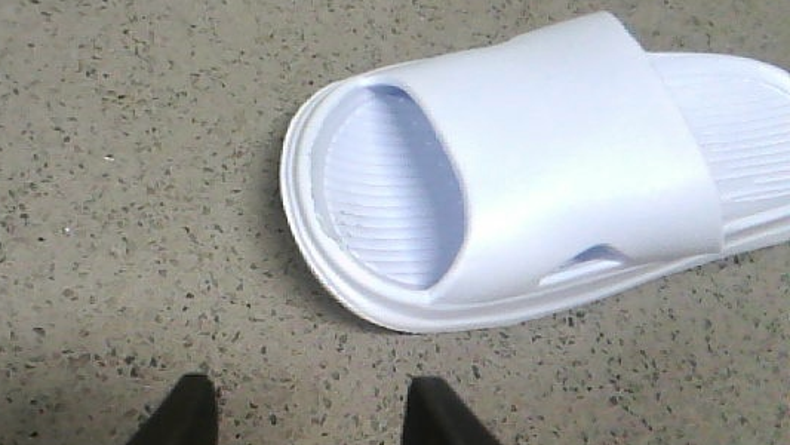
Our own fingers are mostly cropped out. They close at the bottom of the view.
claw alignment to the slipper located at (547, 171) - Right: 7.1 centimetres and up: 0.8 centimetres.
axial distance tip to the slipper located at (547, 171) - 11.3 centimetres.
